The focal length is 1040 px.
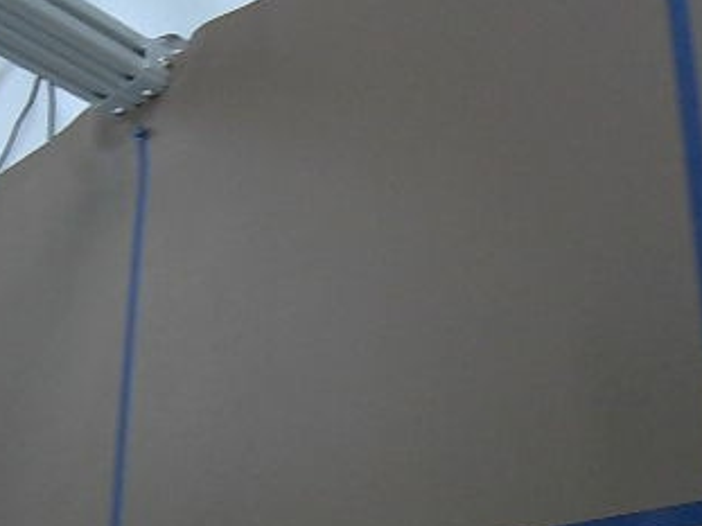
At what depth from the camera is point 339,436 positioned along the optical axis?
548mm

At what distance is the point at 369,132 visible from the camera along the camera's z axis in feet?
2.01

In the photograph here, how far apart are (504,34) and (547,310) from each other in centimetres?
16.2

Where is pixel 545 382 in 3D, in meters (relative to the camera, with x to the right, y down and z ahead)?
(0.089, 0.055, 0.475)

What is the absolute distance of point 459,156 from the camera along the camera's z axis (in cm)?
55.7

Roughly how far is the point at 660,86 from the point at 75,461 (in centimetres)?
45.0

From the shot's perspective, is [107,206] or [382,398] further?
[107,206]

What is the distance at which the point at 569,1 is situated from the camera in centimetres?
54.3

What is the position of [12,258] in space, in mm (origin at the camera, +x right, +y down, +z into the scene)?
(-280, -4, 859)

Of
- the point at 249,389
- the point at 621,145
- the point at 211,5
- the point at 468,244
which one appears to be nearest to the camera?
the point at 621,145

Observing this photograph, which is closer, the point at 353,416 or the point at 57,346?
the point at 353,416

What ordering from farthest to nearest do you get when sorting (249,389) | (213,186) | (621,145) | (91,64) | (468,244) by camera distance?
(91,64) > (213,186) > (249,389) > (468,244) > (621,145)

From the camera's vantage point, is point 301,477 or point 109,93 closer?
point 301,477

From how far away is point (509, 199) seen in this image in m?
0.53

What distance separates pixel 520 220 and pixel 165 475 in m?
0.28

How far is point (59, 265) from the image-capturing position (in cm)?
80.3

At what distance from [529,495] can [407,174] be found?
0.654 ft

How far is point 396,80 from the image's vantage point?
61.1 centimetres

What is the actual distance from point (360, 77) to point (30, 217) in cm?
35.9

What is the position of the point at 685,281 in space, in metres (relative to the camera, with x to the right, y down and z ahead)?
(0.142, 0.008, 0.447)

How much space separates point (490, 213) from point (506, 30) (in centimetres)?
10.4

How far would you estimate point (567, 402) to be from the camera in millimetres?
464

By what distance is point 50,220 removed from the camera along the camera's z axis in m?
0.83
